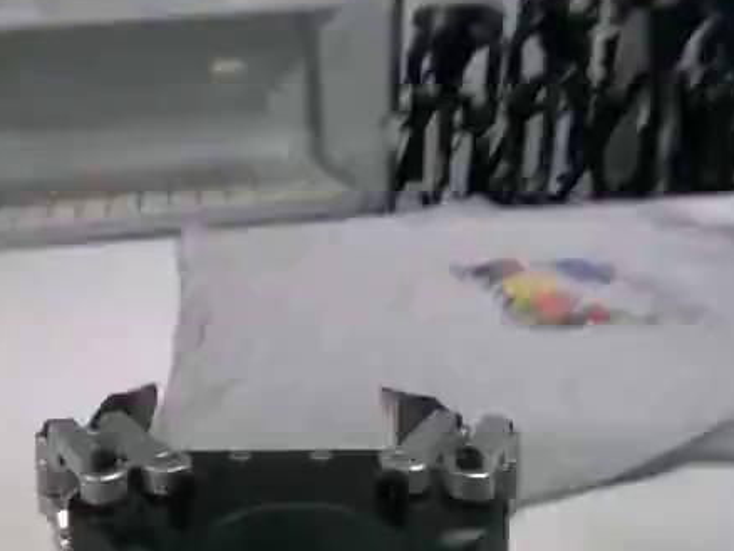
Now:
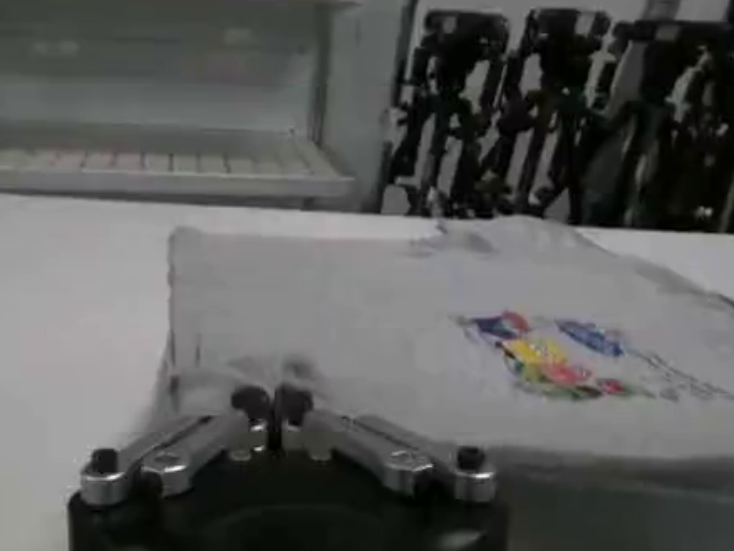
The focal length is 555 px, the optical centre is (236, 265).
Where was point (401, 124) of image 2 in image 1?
[403, 128]
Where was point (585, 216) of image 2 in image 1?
[610, 191]
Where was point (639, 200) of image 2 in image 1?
[670, 171]
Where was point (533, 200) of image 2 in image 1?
[555, 184]
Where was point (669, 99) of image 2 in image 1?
[680, 64]
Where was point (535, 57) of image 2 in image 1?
[534, 40]
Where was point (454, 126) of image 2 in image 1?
[459, 122]
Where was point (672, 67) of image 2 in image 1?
[677, 32]
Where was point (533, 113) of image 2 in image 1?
[541, 96]
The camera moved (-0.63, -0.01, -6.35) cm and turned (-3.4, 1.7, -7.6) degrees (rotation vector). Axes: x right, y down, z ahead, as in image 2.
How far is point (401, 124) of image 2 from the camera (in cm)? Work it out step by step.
Same point in image 1: (403, 128)
Lens distortion: small
Without the rotation = (403, 128) rotated by (3.4, -1.7, 7.6) degrees = (407, 117)
Parallax in y = 117 - 124 = -7 px, too small to triangulate
Depth ≈ 135.2 cm
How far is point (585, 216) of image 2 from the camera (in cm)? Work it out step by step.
Same point in image 1: (610, 191)
Lens distortion: small
Without the rotation = (610, 191) rotated by (3.4, -1.7, 7.6) degrees = (598, 208)
Parallax in x = 598 - 585 = 13 px
Pixels from centre = 598 - 236 = 362 px
Depth = (focal length · move right - pixels from centre · move ahead) / parallax = (555 · (-0.63) - 362 · (-6.35)) / 13 = (-349.65 - (-2298.7)) / 13 = 1949.05 / 13 = 149.9 cm
